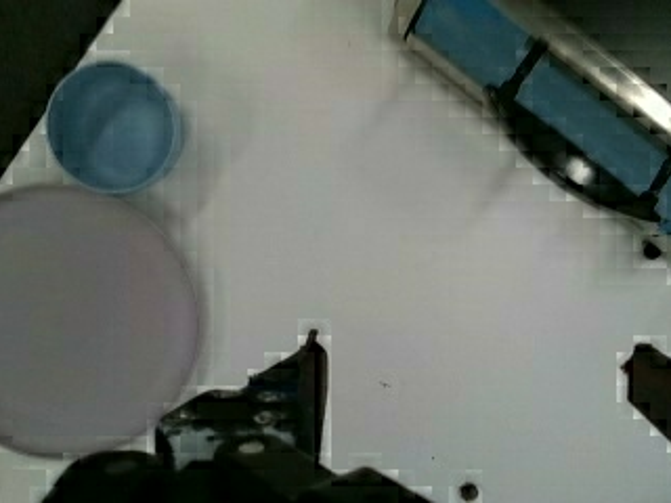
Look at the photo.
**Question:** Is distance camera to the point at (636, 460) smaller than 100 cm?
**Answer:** Yes.

